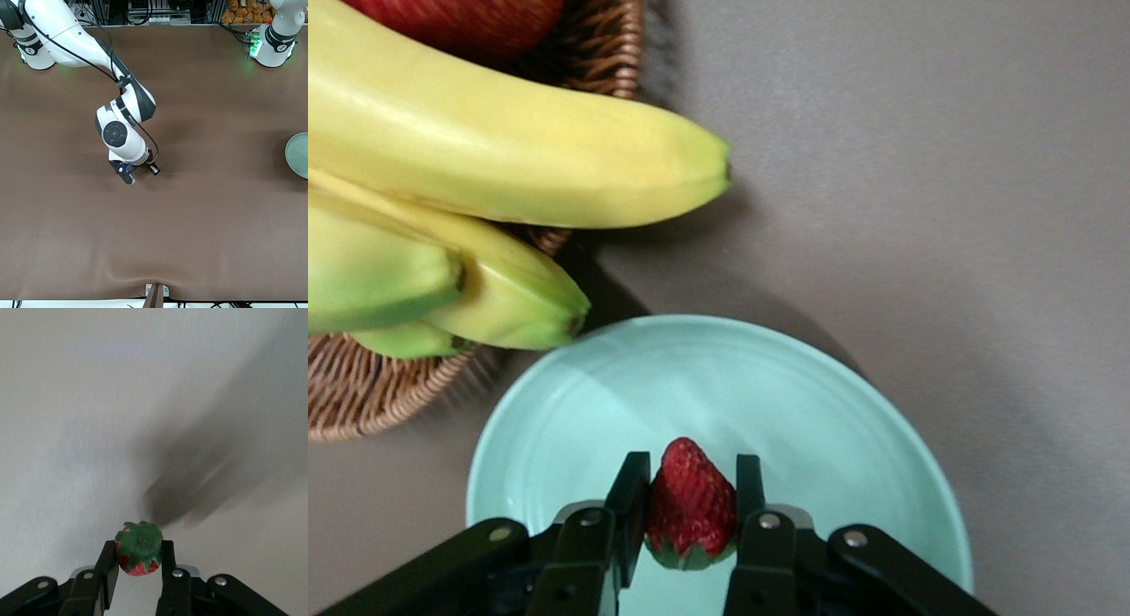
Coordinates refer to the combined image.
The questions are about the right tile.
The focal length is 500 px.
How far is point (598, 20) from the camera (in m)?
0.166
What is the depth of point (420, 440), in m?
0.243
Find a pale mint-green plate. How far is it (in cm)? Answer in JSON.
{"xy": [822, 425], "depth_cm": 19.6}
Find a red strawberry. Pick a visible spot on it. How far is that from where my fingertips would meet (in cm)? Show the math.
Where the fingertips would meet: at (691, 501), depth ≈ 16.4 cm
Red strawberry: at (689, 505), depth ≈ 13.6 cm
Ahead = object depth − fingertip depth = 13.6 − 16.4 = -2.8 cm
Right of the fingertips ≈ 0.1 cm
Down from the fingertips ≈ -1.0 cm
Total distance = √(ahead² + right² + down²) = √((-2.8)² + 0.1² + (-1.0)²) = 3.0 cm
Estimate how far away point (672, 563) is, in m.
0.136
